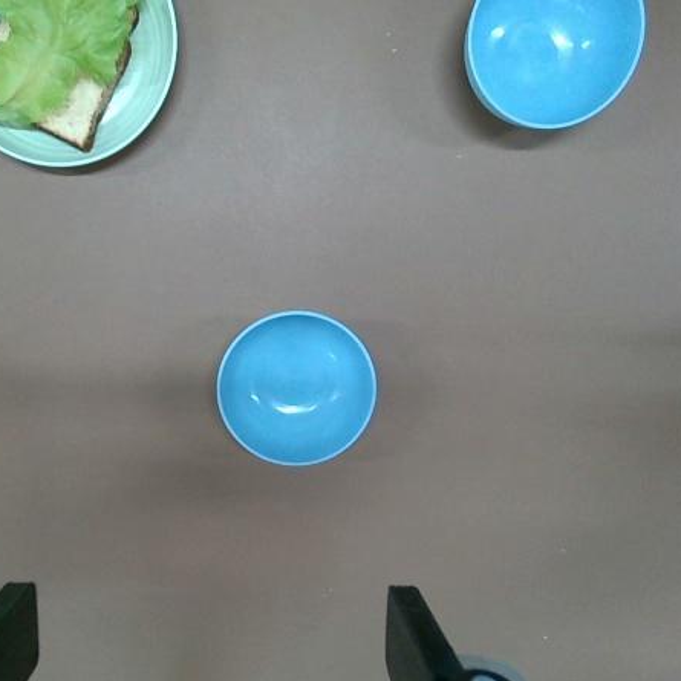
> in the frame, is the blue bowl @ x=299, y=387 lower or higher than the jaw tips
higher
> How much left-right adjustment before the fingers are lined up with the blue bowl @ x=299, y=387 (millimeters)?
right by 53 mm
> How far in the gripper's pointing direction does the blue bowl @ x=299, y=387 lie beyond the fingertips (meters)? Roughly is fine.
0.39 m
